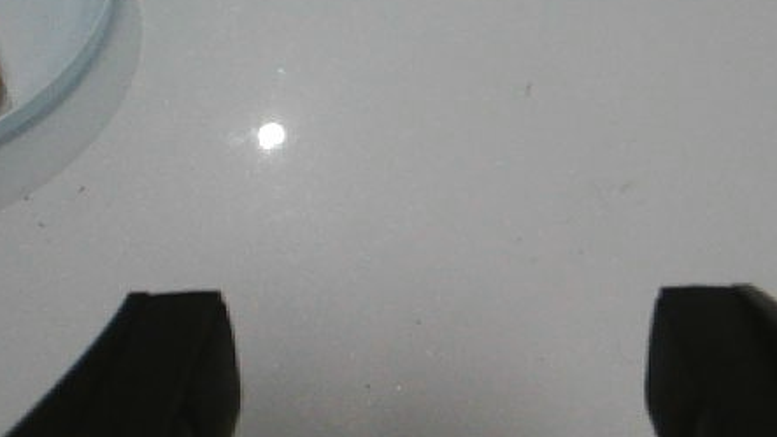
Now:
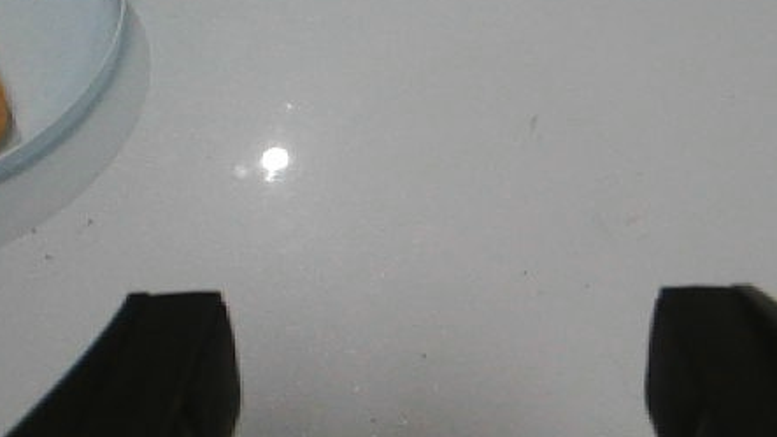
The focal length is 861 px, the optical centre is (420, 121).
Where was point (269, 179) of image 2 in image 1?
[263, 146]
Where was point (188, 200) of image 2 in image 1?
[182, 168]
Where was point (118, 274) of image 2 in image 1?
[111, 242]
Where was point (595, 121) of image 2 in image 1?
[592, 92]
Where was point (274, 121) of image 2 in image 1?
[268, 88]
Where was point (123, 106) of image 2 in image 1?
[115, 73]
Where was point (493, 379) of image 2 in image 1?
[489, 347]
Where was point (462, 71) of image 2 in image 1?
[458, 40]
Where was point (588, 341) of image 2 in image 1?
[583, 309]
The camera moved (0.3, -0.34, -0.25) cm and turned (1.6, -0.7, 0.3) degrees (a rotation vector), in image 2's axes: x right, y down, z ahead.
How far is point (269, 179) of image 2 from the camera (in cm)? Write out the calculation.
In image 1: (263, 146)
Lens distortion: small
Corrected for the turn = (263, 146) rotated by (-1.6, 0.7, -0.3) degrees = (274, 171)
Shift in y = 171 - 179 = -8 px, too small to triangulate
Estimated depth ~ 38.3 cm
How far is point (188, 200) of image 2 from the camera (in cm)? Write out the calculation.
In image 1: (182, 168)
Lens distortion: small
Corrected for the turn = (182, 168) rotated by (-1.6, 0.7, -0.3) degrees = (193, 193)
Shift in y = 193 - 200 = -7 px, too small to triangulate
Estimated depth ~ 37.8 cm
